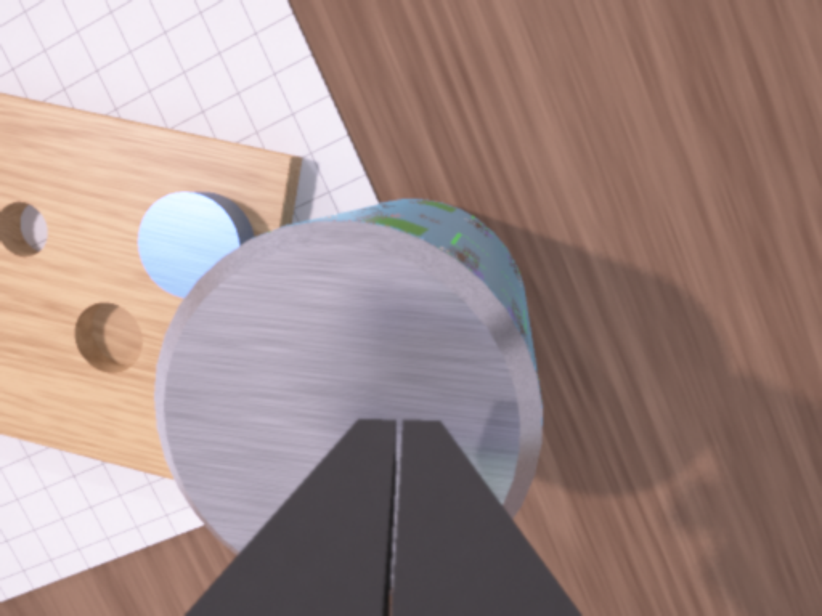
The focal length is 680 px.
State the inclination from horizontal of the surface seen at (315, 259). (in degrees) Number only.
0

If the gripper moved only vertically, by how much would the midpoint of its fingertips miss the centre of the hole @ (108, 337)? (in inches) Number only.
4.8

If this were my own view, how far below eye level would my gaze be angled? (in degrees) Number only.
76

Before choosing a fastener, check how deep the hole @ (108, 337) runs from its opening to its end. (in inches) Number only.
0.4

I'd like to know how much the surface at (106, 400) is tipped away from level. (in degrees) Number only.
0

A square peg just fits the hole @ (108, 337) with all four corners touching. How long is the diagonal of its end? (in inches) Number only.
1.0

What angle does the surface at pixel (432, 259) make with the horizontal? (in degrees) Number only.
46

